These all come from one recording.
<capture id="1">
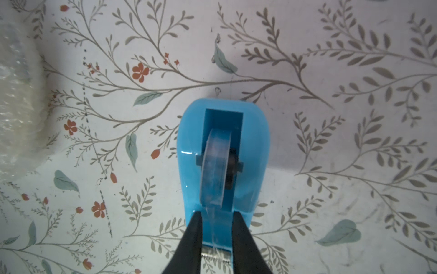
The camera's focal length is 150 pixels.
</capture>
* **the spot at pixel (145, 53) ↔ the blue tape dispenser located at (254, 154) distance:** 12.3 cm.
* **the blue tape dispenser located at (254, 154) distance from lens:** 8.3 cm.
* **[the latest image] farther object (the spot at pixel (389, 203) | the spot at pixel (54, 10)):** The spot at pixel (54, 10).
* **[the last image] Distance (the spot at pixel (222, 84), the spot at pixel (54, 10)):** 17.3 cm.
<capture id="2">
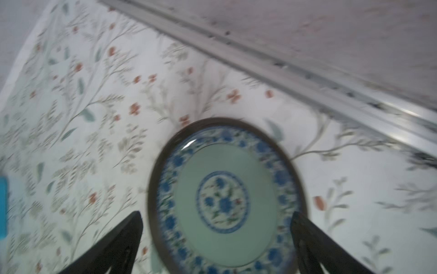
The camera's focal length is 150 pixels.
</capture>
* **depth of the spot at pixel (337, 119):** 13.4 cm.
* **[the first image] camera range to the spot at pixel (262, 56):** 11.8 cm.
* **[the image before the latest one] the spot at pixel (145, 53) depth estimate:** 13.3 cm.
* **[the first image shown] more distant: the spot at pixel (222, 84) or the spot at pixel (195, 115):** The spot at pixel (222, 84).
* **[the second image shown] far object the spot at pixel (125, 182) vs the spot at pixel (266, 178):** The spot at pixel (125, 182).
